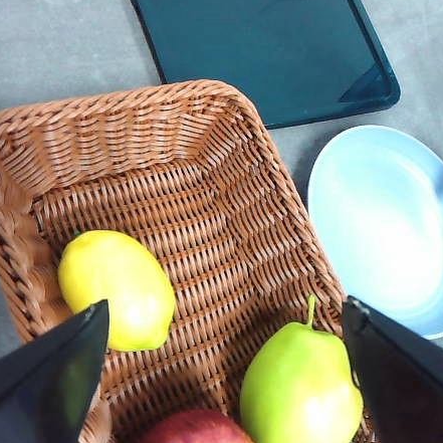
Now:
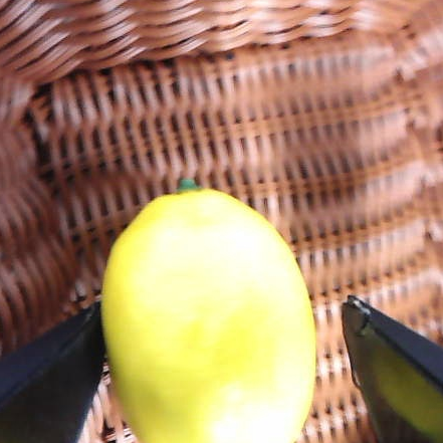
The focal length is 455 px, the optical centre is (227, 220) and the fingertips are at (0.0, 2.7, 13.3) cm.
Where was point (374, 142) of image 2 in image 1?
[199, 204]
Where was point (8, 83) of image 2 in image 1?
[24, 196]
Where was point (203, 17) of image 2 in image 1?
[108, 159]
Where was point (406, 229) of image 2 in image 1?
[225, 242]
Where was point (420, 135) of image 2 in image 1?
[219, 199]
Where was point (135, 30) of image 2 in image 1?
[78, 168]
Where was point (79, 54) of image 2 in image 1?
[54, 181]
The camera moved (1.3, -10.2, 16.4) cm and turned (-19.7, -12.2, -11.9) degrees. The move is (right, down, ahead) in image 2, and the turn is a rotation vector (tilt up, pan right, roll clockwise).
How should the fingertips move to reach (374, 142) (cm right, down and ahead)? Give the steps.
Match in image 1: (199, 204)
Lens distortion: small
Without the rotation = (199, 204) rotated by (19.7, 12.2, 11.9) degrees = (320, 43)
Disparity in y = 43 - 142 = -99 px
Pixels from centre = 43 - 220 = -177 px
Depth = (focal length · move down - pixels from centre · move ahead) / disparity = (455 · (-10.2) - (-177) · 16.4) / (-99) = (-4641 - (-2902.8)) / (-99) = -1738.2 / (-99) = 17.6 cm
Right of the camera = (x - centre x) · depth / focal length = (374 - 227) · 17.6 / 455 = 5.7 cm
Down from the camera = (y - centre y) · depth / focal length = (142 - 220) · 17.6 / 455 = -3.0 cm
From the fingertips = (right, down, depth) - fingertips = (5.7, -3.0, 17.6) - (0.0, 2.7, 13.3) = (5.7, -5.7, 4.3) cm
Between the fingers? no
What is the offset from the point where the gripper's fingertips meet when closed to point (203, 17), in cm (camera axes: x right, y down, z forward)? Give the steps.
Match in image 1: (108, 159)
Lens distortion: small
Without the rotation = (108, 159) rotated by (19.7, 12.2, 11.9) degrees = (233, -26)
Disparity in y = -26 - 17 = -43 px
Pixels from centre = -26 - 220 = -246 px
Depth = (focal length · move down - pixels from centre · move ahead) / disparity = (455 · (-10.2) - (-246) · 16.4) / (-43) = (-4641 - (-4034.4)) / (-43) = -606.6 / (-43) = 14.1 cm
Right of the camera = (x - centre x) · depth / focal length = (203 - 227) · 14.1 / 455 = -0.7 cm
Down from the camera = (y - centre y) · depth / focal length = (17 - 220) · 14.1 / 455 = -6.3 cm
From the fingertips = (right, down, depth) - fingertips = (-0.7, -6.3, 14.1) - (0.0, 2.7, 13.3) = (-0.7, -9.0, 0.8) cm
Between the fingers? no
